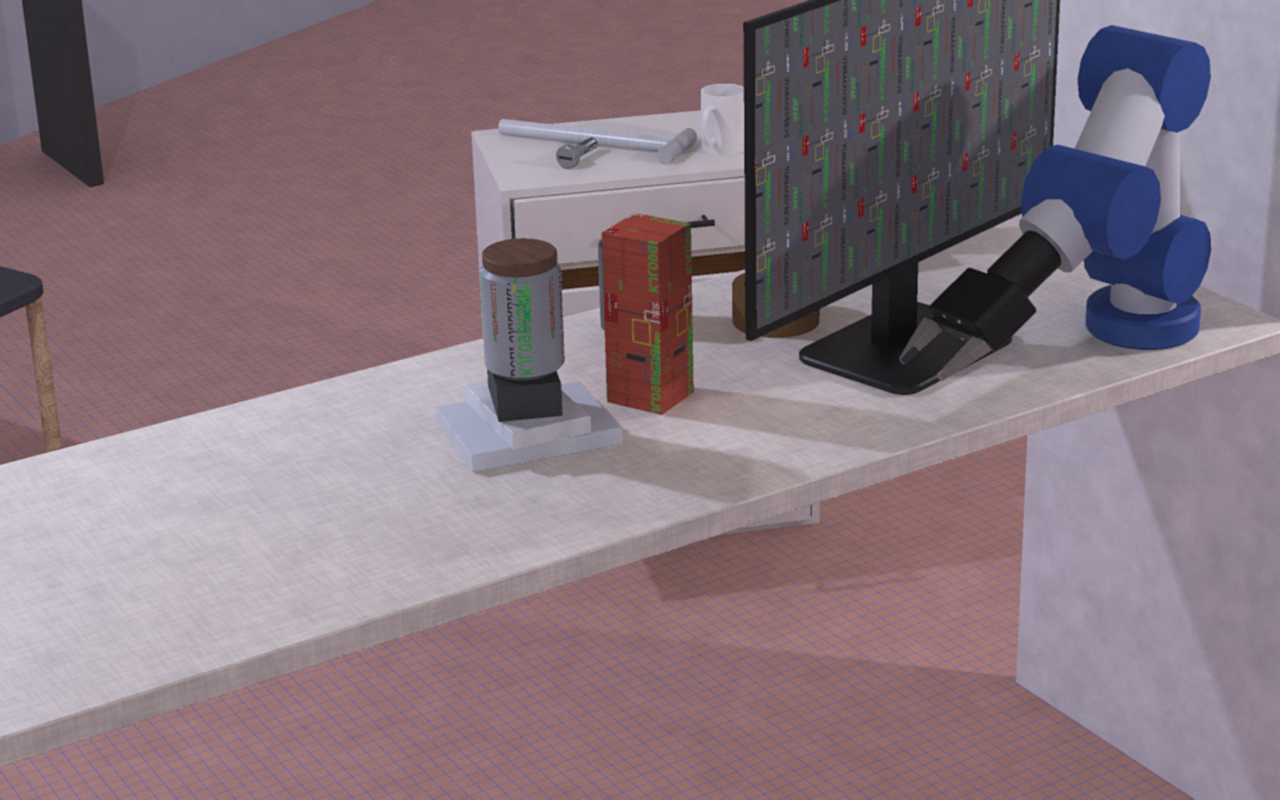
Question: Please report the distance between the lens and the box seen at column 648, row 312.
(A) 266 cm
(B) 881 cm
(C) 484 cm
(D) 1603 cm
Answer: A

Question: How far away does the point at column 902, row 297 sit from the point where this was shot?
(A) 283 cm
(B) 483 cm
Answer: A

Question: Can you tell how far the jar seen at column 522, row 309 is from the camera?
(A) 256 cm
(B) 106 cm
(C) 399 cm
(D) 165 cm
Answer: A

Question: closer to camera: the point at column 247, row 198 or the point at column 880, row 342?
(A) the point at column 880, row 342
(B) the point at column 247, row 198
Answer: A

Question: Measure how far the box seen at column 648, row 312 and the monitor seen at column 884, row 161 are from each other.
(A) 32 cm
(B) 18 cm
(C) 56 cm
(D) 10 cm
Answer: A

Question: How far is the monitor seen at column 884, row 161 from where the picture was taken?
(A) 271 cm
(B) 384 cm
Answer: A

Question: Could you estimate how far the point at column 774, row 126 is from the camera?
(A) 56 cm
(B) 546 cm
(C) 119 cm
(D) 255 cm
Answer: D

